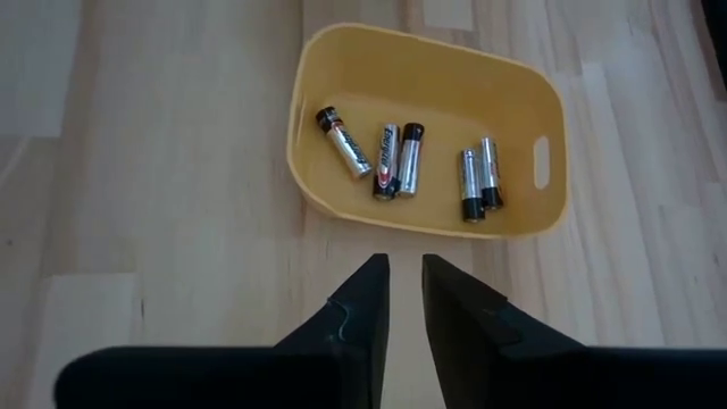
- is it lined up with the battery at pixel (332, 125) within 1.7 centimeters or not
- No.
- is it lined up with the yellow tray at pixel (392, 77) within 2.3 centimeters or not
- No.
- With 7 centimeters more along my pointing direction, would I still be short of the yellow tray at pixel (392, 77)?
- Yes.
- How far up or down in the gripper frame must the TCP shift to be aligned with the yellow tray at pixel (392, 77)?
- 5.1 centimeters up.
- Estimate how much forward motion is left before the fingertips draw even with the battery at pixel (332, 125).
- ~14.1 centimeters.
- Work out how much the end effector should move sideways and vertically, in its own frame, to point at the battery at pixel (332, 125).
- 3.3 centimeters left, then 2.2 centimeters up.
